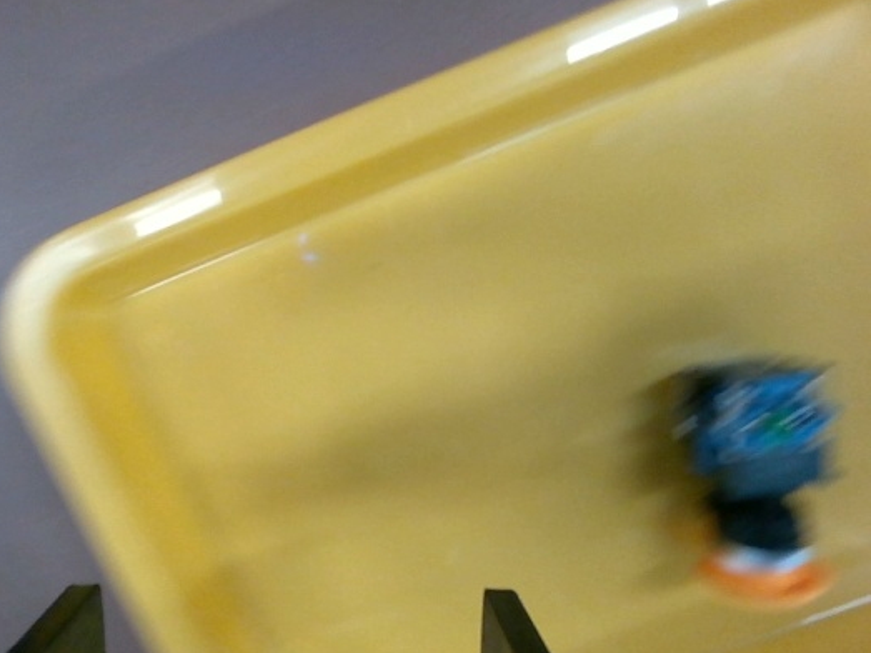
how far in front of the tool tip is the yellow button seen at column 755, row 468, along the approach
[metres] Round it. About 0.05 m, forward only.
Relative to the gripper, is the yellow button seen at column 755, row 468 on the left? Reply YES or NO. NO
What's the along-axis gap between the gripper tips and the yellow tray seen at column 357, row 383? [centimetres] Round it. About 7 cm, forward only.
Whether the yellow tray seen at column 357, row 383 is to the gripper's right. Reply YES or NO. YES
